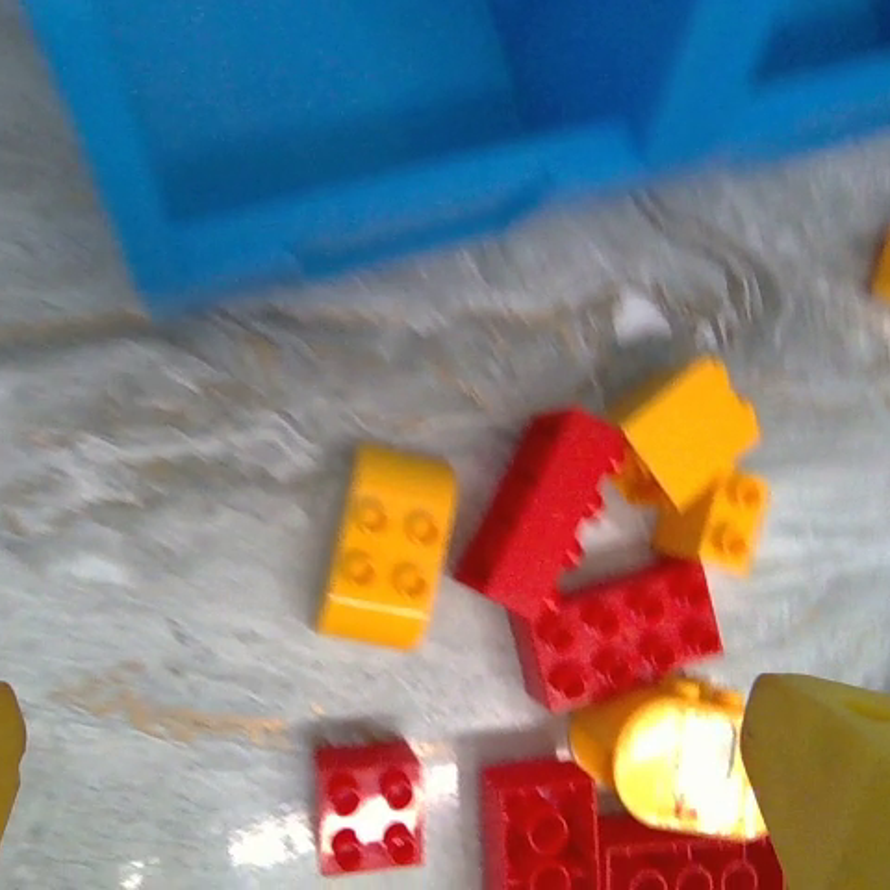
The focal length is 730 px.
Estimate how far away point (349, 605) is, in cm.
21.8
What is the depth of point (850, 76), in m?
0.212
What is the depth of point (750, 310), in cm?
26.6
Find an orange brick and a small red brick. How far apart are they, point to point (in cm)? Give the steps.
Orange brick: pixel (392, 542), depth: about 22.0 cm
Small red brick: pixel (369, 803), depth: about 22.1 cm
Offset across the image: about 8.0 cm
Depth offset = 22.1 - 22.0 = 0.1 cm
Straight-line distance = sqrt(offset across the image^2 + depth offset^2) = sqrt(8.0^2 + 0.1^2) = 8.0 cm
